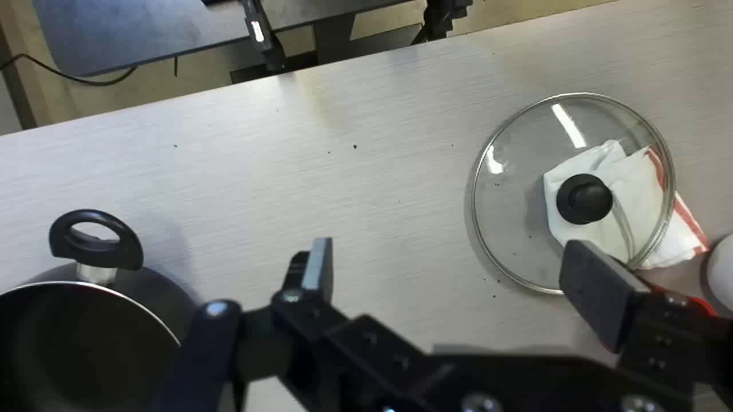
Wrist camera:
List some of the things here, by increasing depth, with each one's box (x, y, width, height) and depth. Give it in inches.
black cooking pot: [0, 209, 196, 203], 19.3 in
white cloth: [543, 140, 165, 128], 20.7 in
glass pot lid: [471, 93, 204, 202], 20.8 in

